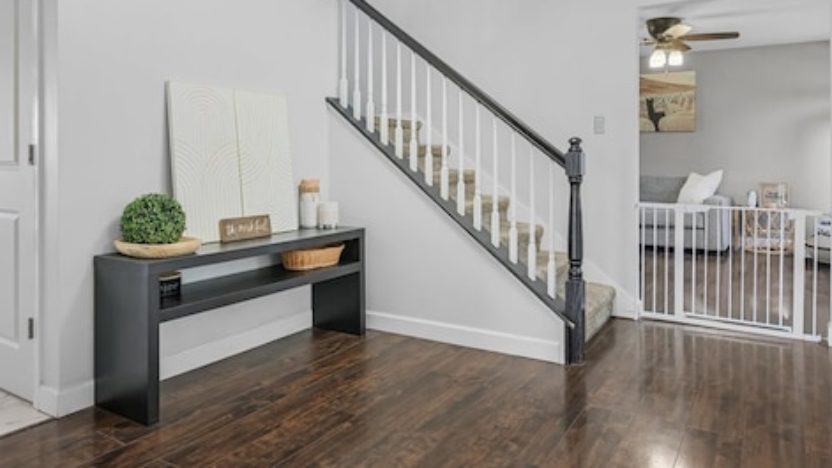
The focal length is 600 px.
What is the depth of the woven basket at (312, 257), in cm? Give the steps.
Opposite edges: (282, 263), (341, 255)
True size ≈ 36.5 cm
Apparent size = √((341 − 282)² + (263 − 255)²) = 60 px
Depth = focal length × true size ÷ apparent size = 600 × 36.5 ÷ 60 = 365.0 cm
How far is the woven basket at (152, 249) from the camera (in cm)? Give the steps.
Opposite edges: (115, 250), (201, 246)
True size ≈ 39.3 cm
Apparent size = √((201 − 115)² + (250 − 246)²) = 86 px
Depth = focal length × true size ÷ apparent size = 600 × 39.3 ÷ 86 = 274.2 cm
